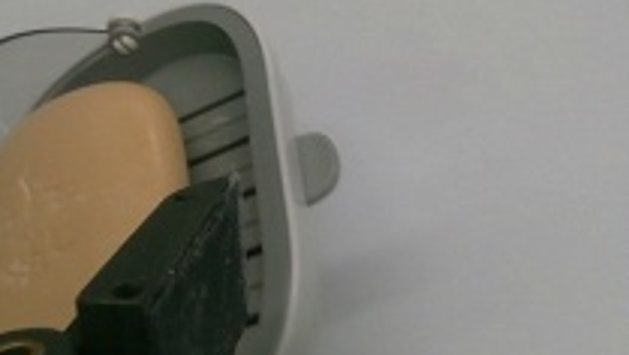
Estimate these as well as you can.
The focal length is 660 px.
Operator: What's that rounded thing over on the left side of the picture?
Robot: It looks like a peach-coloured bar of soap.
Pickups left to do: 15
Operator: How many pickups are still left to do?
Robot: There are 15 pickups left to do.
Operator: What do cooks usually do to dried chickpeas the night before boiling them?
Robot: Soak them in water
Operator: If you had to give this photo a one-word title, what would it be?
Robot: Soap
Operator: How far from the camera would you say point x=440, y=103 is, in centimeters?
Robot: 24.4
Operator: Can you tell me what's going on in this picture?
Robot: A peach-coloured bar of soap sits in a grey dish with dark slots in its base, on a plain pale surface. A black block-like part, probably a gripper finger, reaches in from the bottom, and a thin dark wire is attached near a small screw at the top left.
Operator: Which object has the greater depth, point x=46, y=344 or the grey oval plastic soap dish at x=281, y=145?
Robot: grey oval plastic soap dish at x=281, y=145
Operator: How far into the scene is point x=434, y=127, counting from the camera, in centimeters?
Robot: 23.7
